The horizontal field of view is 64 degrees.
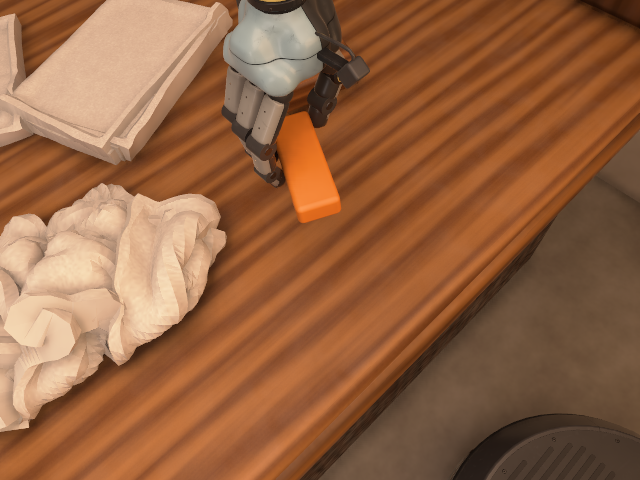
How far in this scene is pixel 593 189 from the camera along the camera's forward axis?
1710 millimetres

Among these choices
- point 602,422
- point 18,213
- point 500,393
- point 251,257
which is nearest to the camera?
point 251,257

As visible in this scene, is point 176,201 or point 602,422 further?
point 602,422

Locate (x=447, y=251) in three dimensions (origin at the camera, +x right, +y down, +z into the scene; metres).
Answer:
(0.173, 0.016, 0.689)

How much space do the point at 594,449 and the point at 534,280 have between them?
608 mm

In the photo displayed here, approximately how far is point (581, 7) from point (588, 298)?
0.910 m

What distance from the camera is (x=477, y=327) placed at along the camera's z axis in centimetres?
149.9

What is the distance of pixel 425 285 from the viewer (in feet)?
2.187

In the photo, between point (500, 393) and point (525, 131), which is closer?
point (525, 131)

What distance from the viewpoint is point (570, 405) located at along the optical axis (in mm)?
1374

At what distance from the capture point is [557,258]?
1593 mm

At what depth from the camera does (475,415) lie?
137.7cm

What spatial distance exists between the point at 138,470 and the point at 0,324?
0.770 feet

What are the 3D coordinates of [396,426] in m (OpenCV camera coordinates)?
(0.207, 0.505, 1.376)

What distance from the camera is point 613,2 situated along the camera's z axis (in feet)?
2.856

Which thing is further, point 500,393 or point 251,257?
point 500,393

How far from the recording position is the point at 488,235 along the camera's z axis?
697 millimetres

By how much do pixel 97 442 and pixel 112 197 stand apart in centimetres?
32.8

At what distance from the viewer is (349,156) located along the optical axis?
78.1 centimetres

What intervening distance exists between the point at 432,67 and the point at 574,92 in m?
0.230

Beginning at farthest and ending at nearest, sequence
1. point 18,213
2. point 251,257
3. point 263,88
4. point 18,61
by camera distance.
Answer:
1. point 18,61
2. point 18,213
3. point 251,257
4. point 263,88

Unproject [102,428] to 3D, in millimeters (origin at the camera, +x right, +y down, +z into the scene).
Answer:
(-258, 223, 602)

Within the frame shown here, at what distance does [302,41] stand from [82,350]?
1.419 ft
